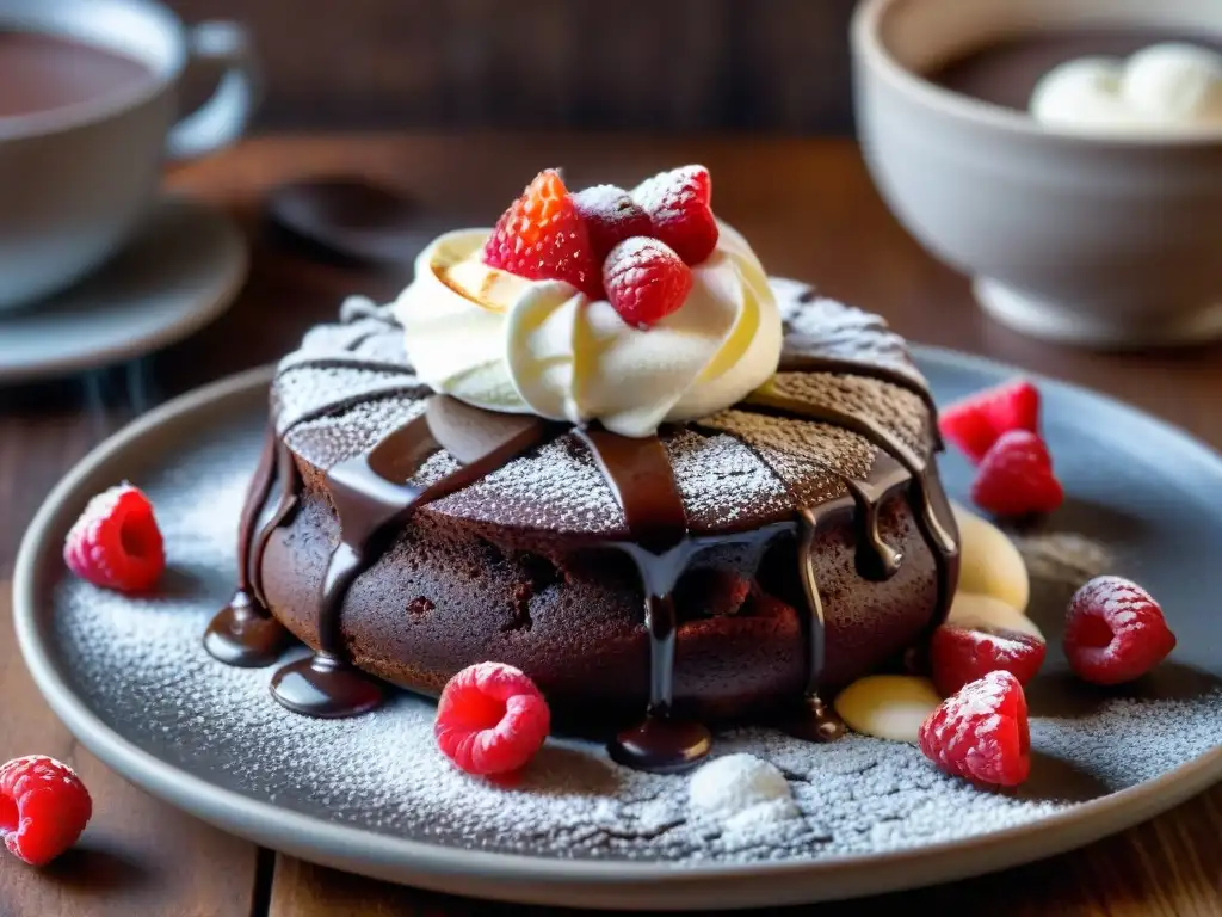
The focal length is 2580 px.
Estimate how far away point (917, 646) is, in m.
0.45
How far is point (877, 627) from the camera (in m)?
0.44
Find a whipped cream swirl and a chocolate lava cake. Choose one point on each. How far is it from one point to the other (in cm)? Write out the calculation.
Whipped cream swirl: pixel (588, 342), depth ≈ 43.5 cm
Chocolate lava cake: pixel (598, 536), depth ≈ 41.7 cm
Offset in the image plane ≈ 3.2 cm
Depth offset = 43.5 − 41.7 = 1.8 cm
Total distance = √(offset in the image plane² + depth offset²) = √(3.2² + 1.8²) = 3.7 cm
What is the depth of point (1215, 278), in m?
0.57
